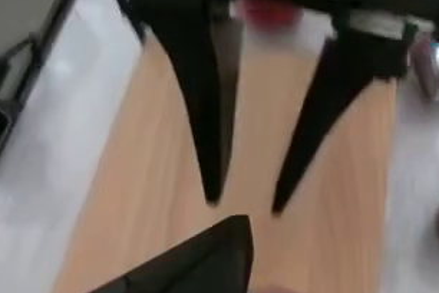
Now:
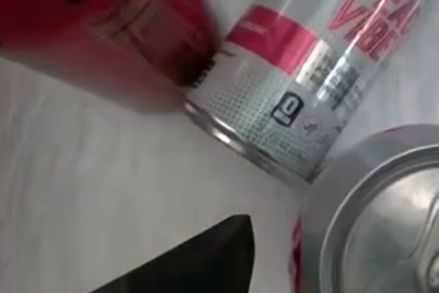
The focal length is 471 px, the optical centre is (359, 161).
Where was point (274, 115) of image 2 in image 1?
out of view
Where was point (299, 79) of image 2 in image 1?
out of view
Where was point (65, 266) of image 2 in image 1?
out of view
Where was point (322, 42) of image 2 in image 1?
out of view
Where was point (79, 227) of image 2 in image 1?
out of view
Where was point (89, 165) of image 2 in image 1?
out of view
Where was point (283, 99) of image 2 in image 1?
out of view
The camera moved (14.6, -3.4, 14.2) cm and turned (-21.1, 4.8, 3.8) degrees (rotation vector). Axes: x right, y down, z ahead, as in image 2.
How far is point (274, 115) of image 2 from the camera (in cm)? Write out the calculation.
In image 1: out of view, so can't triangulate
Estimated depth ≈ 16.1 cm
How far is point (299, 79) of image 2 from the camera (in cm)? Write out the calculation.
In image 1: out of view, so can't triangulate
Estimated depth ≈ 16.1 cm
